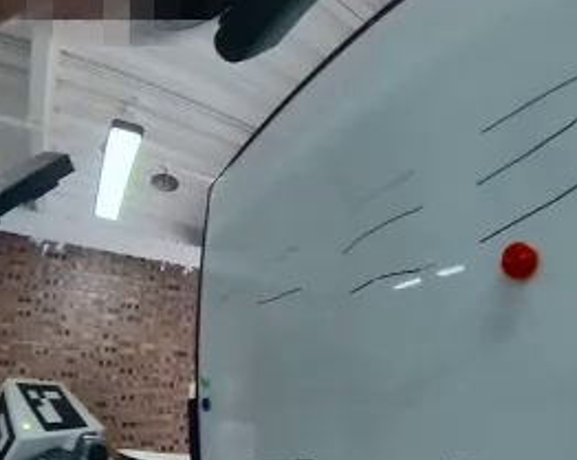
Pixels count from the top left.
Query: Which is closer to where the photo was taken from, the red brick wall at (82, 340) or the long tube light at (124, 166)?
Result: long tube light
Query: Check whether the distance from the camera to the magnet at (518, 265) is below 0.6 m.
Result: Yes
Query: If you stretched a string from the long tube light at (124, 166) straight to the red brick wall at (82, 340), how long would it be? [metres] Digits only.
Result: 2.06
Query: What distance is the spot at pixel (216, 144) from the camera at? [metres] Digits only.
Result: 2.72
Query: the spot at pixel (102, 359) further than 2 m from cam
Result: Yes
